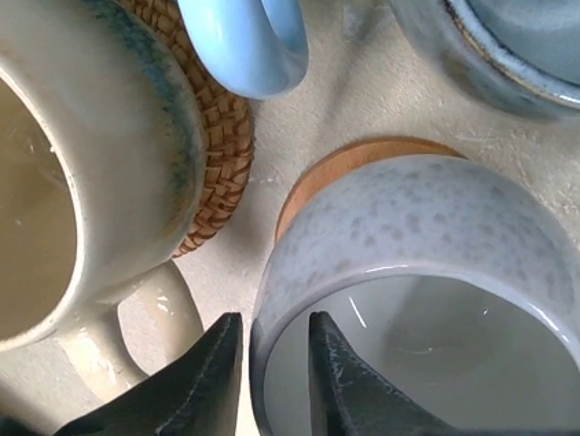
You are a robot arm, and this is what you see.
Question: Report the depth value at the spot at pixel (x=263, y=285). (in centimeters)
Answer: About 14.2 centimeters

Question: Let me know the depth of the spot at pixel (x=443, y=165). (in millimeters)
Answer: About 142 millimeters

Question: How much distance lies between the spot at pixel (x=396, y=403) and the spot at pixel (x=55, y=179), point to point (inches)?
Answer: About 6.2 inches

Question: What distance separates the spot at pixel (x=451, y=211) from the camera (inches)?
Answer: About 4.8 inches

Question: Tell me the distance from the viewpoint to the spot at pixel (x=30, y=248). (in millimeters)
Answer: About 171 millimeters

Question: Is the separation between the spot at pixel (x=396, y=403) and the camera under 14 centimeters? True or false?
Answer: True

